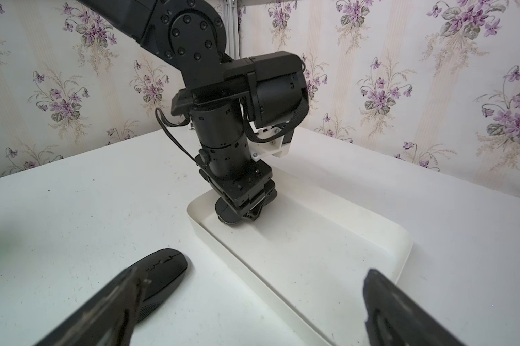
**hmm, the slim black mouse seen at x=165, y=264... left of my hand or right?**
left

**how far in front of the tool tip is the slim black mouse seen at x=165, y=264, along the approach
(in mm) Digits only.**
135

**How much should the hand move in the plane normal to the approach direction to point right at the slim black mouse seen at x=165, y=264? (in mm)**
left: 102 and down: 161

